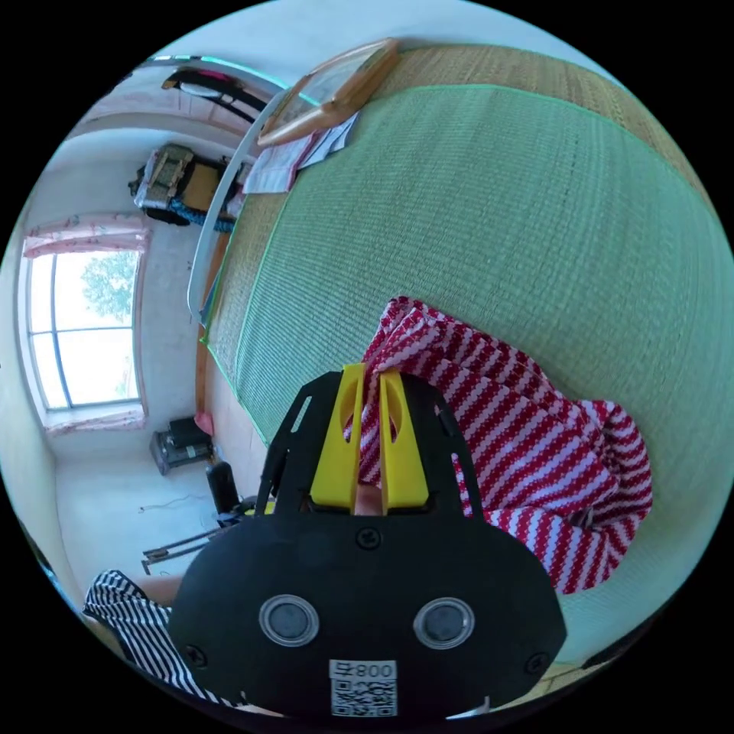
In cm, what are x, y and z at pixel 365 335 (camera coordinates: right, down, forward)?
(-0.7, -5.5, 29.7)

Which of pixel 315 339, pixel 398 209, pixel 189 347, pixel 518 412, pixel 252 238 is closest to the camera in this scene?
pixel 518 412

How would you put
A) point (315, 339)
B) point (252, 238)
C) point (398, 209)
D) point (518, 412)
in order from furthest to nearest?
point (252, 238) → point (315, 339) → point (398, 209) → point (518, 412)

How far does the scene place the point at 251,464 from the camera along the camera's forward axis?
225.8 cm

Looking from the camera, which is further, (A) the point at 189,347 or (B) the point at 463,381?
(A) the point at 189,347

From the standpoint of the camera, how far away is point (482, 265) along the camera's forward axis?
0.20m

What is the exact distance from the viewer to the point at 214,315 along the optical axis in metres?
0.68

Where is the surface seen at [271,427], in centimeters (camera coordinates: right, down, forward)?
(-23.1, 12.1, 46.1)

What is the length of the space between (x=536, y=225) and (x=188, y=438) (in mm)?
4729

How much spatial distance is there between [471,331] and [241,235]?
77.0cm

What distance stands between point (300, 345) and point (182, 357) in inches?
147.55

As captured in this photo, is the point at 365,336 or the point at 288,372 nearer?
the point at 365,336

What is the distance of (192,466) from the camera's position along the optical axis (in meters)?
3.12

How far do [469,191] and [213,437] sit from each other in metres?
4.51

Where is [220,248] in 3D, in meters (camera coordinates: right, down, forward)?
(-2.154, -1.801, 2.311)

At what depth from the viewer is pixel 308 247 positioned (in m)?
0.36

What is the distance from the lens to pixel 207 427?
10.135 ft

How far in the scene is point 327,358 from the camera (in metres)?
0.34

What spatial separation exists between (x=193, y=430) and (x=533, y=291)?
183.95 inches

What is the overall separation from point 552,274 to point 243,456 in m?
3.10

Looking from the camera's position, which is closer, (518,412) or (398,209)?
(518,412)

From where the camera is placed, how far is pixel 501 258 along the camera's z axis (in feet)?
0.61

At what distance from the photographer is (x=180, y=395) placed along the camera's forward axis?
2.89m
